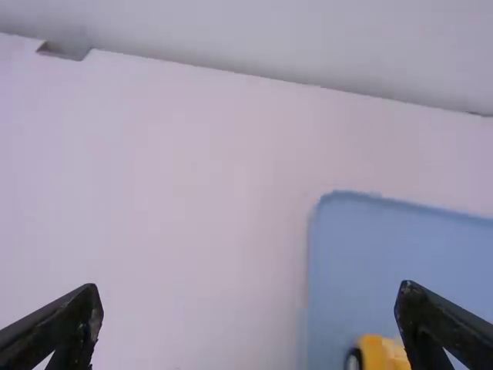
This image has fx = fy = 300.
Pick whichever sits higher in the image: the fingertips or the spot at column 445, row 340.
the fingertips
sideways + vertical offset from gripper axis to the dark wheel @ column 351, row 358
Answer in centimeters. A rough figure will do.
right 7 cm, down 13 cm
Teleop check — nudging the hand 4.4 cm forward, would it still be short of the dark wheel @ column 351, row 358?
yep
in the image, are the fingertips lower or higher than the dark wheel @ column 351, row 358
higher
